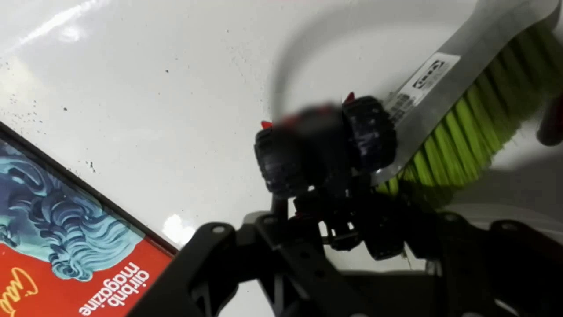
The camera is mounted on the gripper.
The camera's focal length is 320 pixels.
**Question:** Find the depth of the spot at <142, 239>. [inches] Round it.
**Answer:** ~9 inches

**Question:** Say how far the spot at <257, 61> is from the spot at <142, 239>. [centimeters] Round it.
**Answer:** ~14 centimeters

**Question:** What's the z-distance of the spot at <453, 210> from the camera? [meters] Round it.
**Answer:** ~0.23 meters

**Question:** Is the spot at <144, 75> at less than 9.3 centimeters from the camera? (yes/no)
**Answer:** no

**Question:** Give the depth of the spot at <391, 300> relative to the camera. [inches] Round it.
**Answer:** ~3 inches

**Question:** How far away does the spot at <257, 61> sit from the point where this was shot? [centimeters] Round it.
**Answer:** ~19 centimeters

